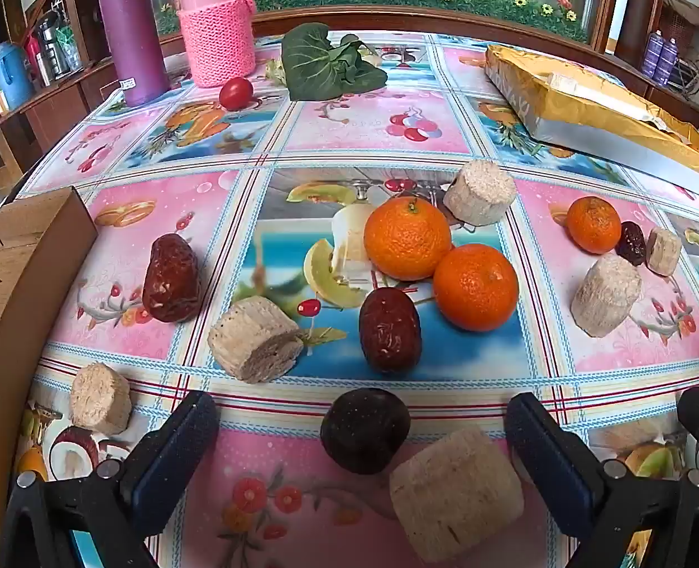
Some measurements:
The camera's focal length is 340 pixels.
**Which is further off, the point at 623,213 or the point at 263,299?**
The point at 623,213

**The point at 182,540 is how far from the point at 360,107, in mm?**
297 millimeters

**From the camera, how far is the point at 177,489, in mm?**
74 millimeters

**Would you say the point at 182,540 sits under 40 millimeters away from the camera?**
No

